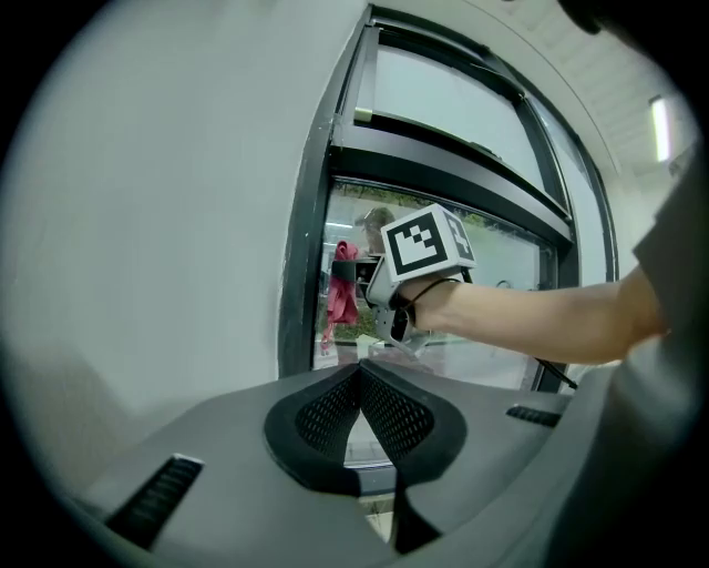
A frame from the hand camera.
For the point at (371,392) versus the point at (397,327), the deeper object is the point at (397,327).
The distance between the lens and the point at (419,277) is 17.2cm.
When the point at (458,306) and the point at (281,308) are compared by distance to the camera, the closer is the point at (458,306).
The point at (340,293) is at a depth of 27.1cm.
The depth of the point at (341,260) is 27.3cm.
